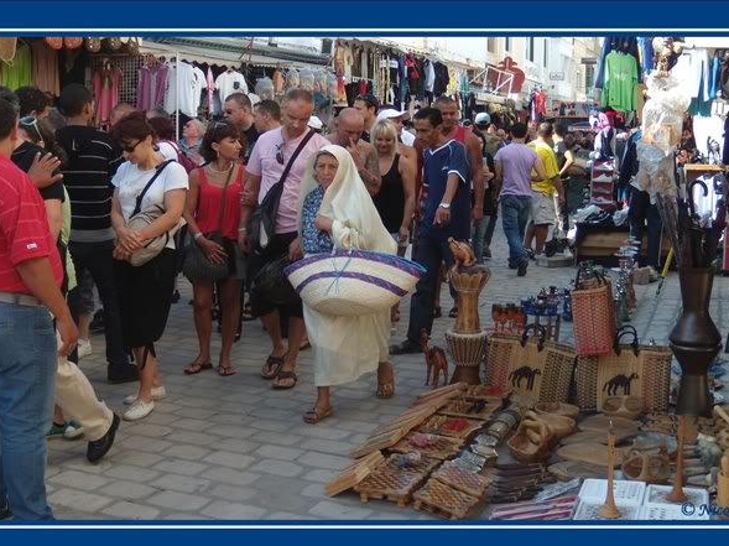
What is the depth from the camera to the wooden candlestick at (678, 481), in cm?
418.8
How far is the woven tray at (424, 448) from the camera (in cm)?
500.4
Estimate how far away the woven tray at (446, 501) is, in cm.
429.3
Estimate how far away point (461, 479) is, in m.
4.492
